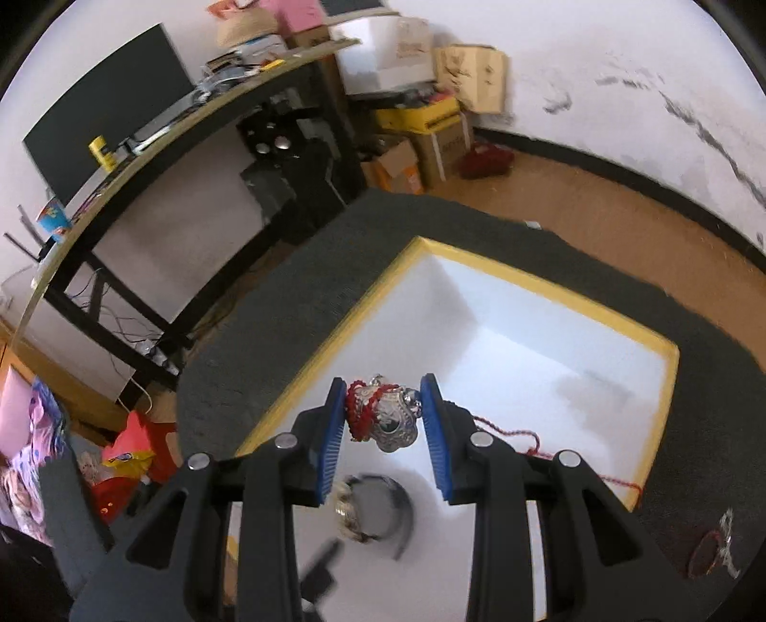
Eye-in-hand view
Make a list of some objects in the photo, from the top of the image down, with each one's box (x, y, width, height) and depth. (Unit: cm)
yellow box: [374, 96, 86, 37]; 94.4 cm
brown cardboard box: [407, 114, 66, 75]; 113.3 cm
brown cardboard box: [361, 134, 62, 60]; 103.5 cm
white box with yellow rim: [242, 238, 437, 384]; 28.4 cm

